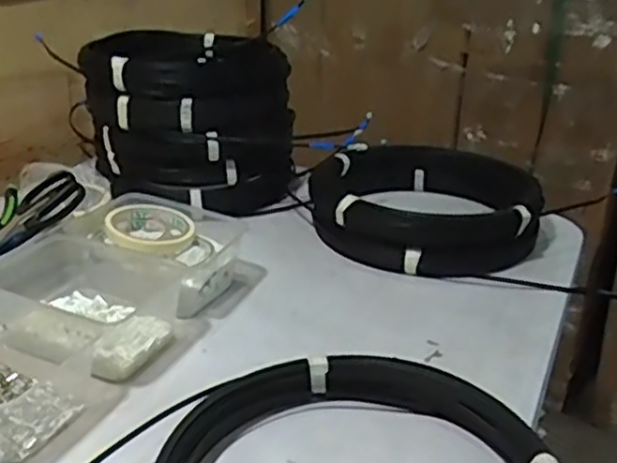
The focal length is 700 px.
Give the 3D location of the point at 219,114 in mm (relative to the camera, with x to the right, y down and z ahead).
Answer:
(-132, -173, 1042)

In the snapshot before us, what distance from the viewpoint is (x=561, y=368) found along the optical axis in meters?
1.615

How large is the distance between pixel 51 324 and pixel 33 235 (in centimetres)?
14.5

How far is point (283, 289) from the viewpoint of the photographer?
2.523 ft

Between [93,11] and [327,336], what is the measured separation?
82.3 cm

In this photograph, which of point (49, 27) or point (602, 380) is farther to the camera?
point (602, 380)

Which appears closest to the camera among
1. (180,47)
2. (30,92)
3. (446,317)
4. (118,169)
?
(446,317)

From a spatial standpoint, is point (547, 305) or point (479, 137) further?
point (479, 137)

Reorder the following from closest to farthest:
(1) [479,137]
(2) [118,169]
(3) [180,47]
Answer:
1. (2) [118,169]
2. (3) [180,47]
3. (1) [479,137]

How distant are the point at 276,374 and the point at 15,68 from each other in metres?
0.787

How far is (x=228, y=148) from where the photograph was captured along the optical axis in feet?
2.884

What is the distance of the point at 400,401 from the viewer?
0.574 meters

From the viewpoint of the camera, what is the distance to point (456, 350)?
2.157ft

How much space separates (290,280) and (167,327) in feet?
0.536

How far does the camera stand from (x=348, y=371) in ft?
1.901

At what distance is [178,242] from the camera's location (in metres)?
0.721

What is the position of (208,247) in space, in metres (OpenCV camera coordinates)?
(-0.106, 0.017, 0.741)

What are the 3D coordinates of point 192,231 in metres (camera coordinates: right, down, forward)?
(-0.124, 0.000, 0.746)

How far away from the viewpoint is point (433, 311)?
2.328ft

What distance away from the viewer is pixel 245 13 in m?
1.636

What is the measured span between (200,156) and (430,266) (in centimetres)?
31.5

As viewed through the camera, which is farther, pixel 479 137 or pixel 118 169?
pixel 479 137

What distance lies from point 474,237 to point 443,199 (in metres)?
0.249
